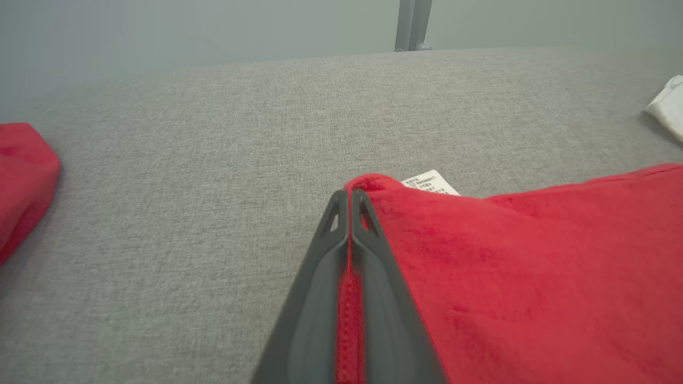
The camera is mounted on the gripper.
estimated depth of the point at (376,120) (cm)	18
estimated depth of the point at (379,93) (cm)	21
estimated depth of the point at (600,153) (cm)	16
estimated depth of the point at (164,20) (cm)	46
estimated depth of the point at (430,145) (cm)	16
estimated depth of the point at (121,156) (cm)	17
